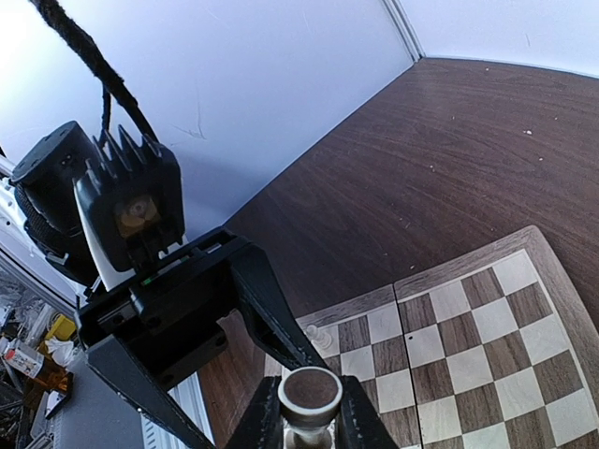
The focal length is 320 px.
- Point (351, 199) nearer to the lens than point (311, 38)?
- yes
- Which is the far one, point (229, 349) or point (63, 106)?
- point (63, 106)
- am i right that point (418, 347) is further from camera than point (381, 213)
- no
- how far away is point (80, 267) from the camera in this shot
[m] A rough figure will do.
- roughly 0.21 meters
